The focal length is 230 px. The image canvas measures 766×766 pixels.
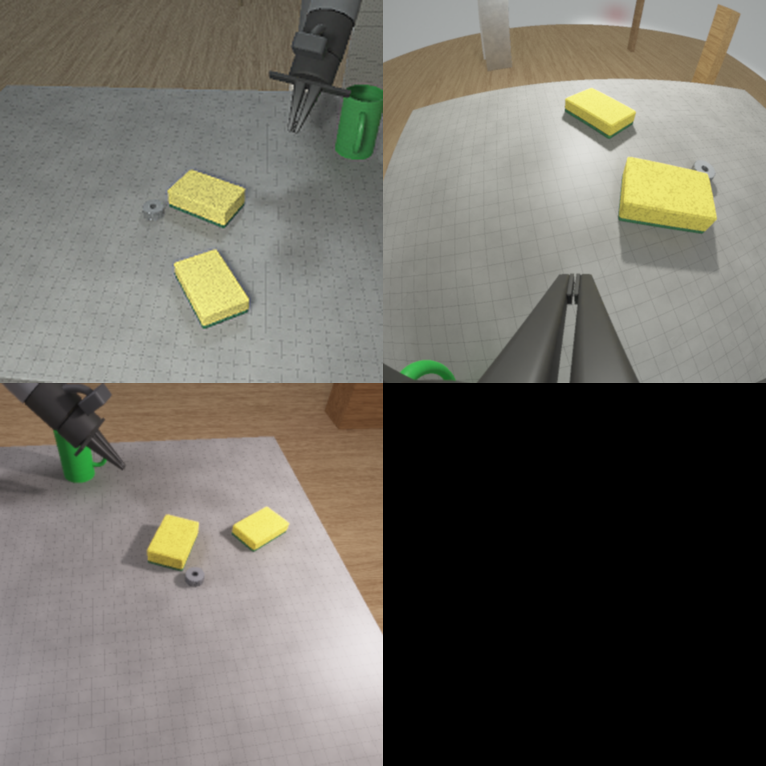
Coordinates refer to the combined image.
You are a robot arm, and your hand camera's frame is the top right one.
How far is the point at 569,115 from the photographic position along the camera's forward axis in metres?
0.350

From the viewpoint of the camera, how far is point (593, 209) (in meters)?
0.246

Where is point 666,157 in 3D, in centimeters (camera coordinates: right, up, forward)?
(13.0, 4.9, 30.1)

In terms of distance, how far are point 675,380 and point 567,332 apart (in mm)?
110

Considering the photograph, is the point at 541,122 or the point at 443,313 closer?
the point at 443,313

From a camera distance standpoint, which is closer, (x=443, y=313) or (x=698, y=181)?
(x=443, y=313)

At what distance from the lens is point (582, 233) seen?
0.748 feet

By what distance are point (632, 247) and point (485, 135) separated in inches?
10.14

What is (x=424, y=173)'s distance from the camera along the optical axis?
10.62 inches

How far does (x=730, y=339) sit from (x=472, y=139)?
410 mm

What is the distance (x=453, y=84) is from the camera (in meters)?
1.899

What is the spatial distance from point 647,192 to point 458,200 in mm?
213

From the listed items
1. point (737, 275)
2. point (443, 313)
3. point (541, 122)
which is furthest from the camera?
point (541, 122)

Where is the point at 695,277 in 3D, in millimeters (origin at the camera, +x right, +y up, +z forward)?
(123, -89, 198)

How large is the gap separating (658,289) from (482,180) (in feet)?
0.765

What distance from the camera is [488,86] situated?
183.9cm

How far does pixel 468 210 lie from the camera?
238mm

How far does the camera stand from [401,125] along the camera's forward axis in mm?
1518

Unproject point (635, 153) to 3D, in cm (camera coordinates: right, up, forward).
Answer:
(8.4, 5.4, 30.3)

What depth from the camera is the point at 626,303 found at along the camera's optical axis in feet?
0.607

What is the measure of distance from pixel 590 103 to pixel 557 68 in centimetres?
208.9

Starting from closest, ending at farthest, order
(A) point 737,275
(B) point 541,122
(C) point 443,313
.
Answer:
1. (C) point 443,313
2. (A) point 737,275
3. (B) point 541,122
